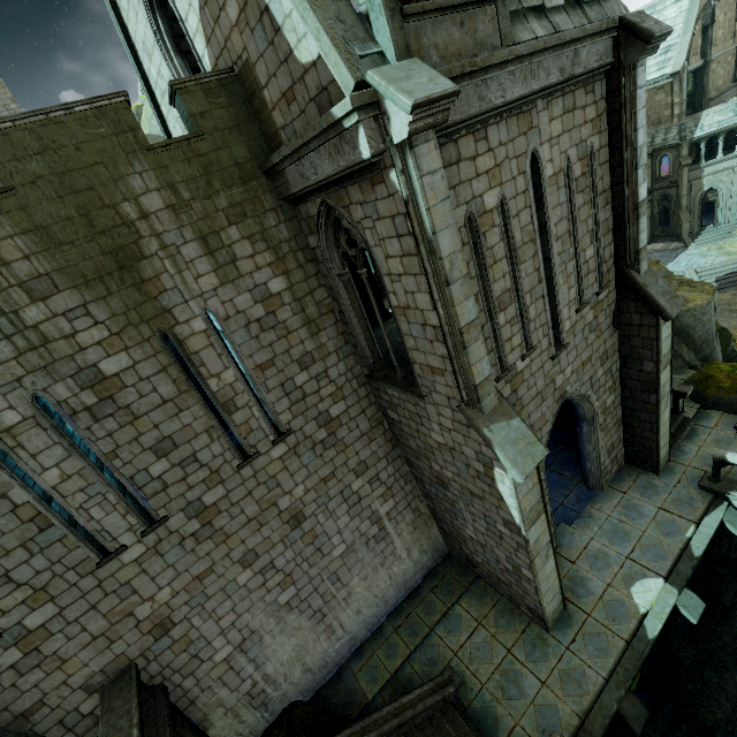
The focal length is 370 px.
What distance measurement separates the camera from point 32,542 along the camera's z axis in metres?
6.85

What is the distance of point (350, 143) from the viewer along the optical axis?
541 cm

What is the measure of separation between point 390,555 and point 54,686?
26.7ft

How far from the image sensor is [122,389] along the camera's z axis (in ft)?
23.5

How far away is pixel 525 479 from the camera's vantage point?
7.66 metres

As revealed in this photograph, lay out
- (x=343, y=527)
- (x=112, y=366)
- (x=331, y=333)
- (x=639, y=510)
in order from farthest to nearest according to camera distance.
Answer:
(x=639, y=510) → (x=343, y=527) → (x=331, y=333) → (x=112, y=366)

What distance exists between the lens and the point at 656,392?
1105 centimetres

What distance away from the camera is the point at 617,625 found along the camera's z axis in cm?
952

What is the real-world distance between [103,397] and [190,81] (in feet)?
20.1

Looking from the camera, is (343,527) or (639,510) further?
(639,510)

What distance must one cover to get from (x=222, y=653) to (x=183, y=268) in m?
9.16

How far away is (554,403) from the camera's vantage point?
32.0 feet

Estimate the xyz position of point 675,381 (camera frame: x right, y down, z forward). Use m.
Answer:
(11.33, 0.49, 13.61)

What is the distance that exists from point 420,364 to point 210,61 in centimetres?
771

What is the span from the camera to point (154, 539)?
8.03 meters

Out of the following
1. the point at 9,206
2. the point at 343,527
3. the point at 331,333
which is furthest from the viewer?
the point at 343,527

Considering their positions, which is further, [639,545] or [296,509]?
[639,545]

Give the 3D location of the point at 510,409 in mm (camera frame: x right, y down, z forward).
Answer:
(2898, 833, 7508)

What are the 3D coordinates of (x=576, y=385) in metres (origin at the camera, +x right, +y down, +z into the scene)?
(5.78, 0.46, 10.24)

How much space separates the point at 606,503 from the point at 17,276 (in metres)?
16.3

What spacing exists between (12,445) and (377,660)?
34.7ft

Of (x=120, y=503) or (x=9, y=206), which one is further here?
(x=120, y=503)

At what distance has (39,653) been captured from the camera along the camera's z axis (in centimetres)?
720
